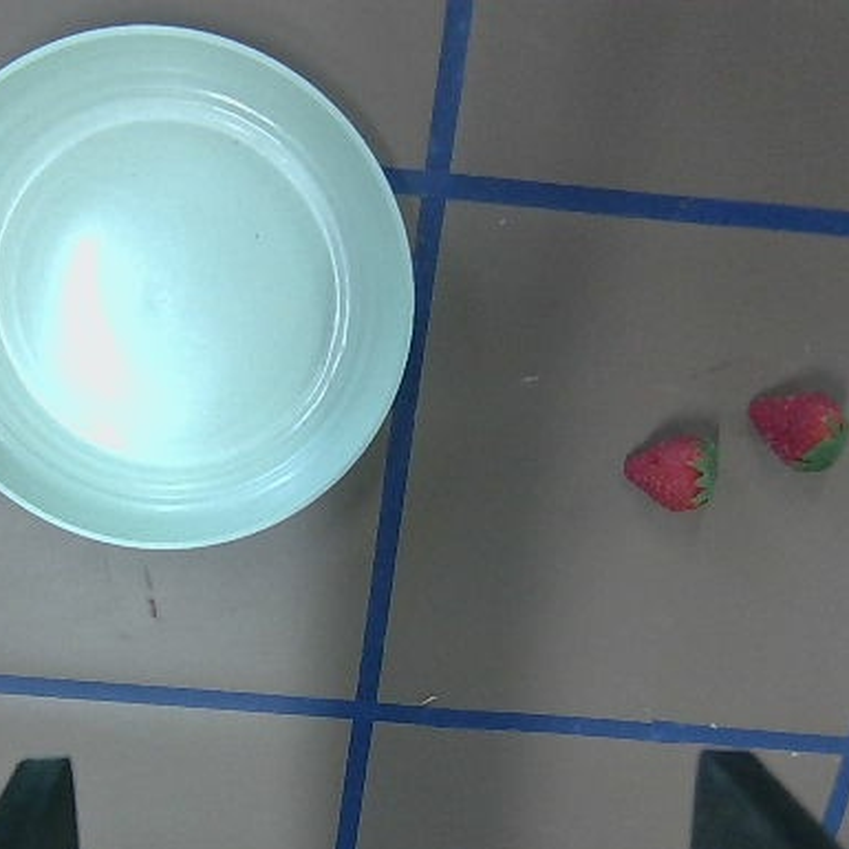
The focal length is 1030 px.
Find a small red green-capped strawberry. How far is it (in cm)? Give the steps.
Pixel: (675, 468)
Opposite edges: (625, 473), (715, 473)
Size in the image = 715 - 625 = 90 px
Physical size ≈ 3.6 cm
Distance from the camera = focal length × physical size / size in the image = 1030 × 3.6 / 90 = 41.2 cm
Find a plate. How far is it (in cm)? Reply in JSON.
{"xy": [155, 276], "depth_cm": 41.3}
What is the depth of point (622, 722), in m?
0.492
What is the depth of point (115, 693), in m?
0.483
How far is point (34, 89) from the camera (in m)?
0.376
